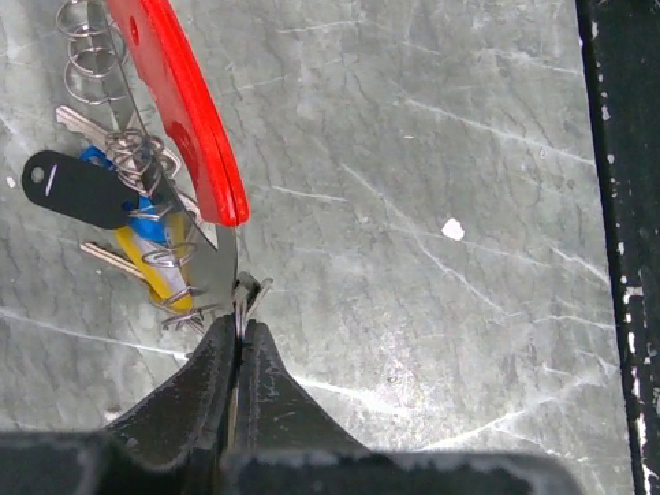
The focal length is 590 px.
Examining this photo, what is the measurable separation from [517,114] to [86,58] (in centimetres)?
18.4

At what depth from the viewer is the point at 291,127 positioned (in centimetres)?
24.5

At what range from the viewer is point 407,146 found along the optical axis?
257mm

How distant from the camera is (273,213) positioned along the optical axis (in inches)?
9.52

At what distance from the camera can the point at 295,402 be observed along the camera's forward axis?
3.61 inches

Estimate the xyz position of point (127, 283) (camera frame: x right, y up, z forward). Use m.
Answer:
(-0.080, -0.014, 0.226)

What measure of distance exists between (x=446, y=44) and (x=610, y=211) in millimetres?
106

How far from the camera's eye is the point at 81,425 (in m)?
0.220

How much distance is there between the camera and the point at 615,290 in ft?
0.927

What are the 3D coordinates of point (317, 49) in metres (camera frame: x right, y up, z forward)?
(-0.006, 0.082, 0.249)

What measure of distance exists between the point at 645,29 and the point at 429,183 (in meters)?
0.128

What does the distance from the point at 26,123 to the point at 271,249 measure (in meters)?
0.108

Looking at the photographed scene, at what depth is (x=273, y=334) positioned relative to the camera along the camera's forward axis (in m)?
0.240

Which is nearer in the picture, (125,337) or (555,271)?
(125,337)

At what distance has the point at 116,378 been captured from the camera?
8.81 inches

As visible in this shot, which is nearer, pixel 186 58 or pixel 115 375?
pixel 186 58

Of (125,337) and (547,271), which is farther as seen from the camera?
(547,271)
